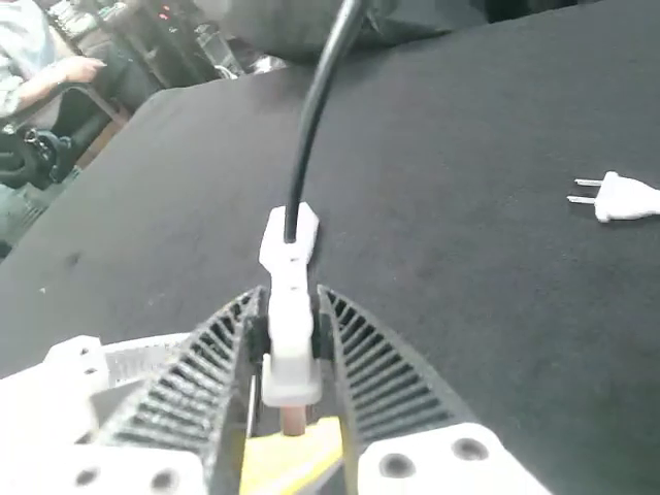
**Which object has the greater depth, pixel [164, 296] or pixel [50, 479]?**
Pixel [164, 296].

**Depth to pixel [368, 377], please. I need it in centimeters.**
9.7 cm.

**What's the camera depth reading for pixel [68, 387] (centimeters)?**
15.7 cm.

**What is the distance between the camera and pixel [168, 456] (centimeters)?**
7.5 cm.

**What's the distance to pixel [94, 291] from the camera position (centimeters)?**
46.7 cm.

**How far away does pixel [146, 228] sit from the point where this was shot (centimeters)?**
50.2 cm.

